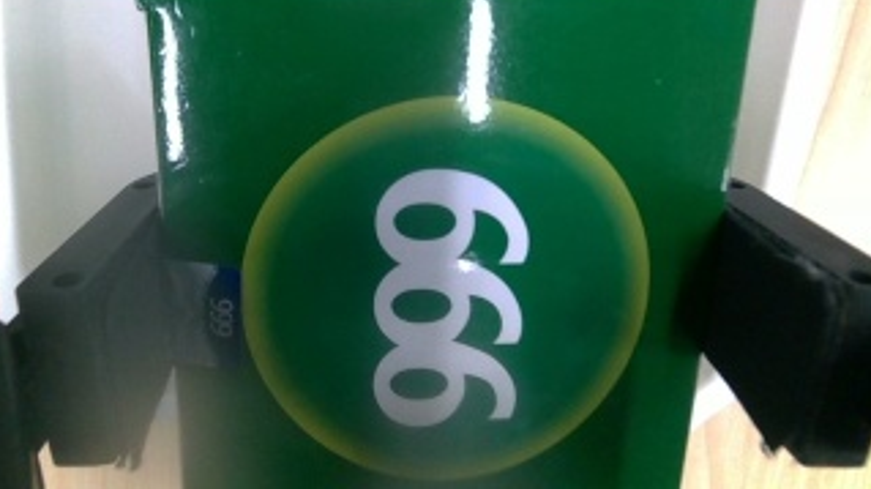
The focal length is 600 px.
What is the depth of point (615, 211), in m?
0.076
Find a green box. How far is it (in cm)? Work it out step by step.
Location: (446, 127)
Opposite edges: (165, 225), (714, 225)
Span in pixels = 714 - 165 = 549 px
Physical span ~ 7.3 cm
Depth = focal length * physical span / span in pixels = 600 * 7.3 / 549 = 8.0 cm
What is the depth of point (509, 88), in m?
0.072
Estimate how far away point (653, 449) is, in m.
0.085
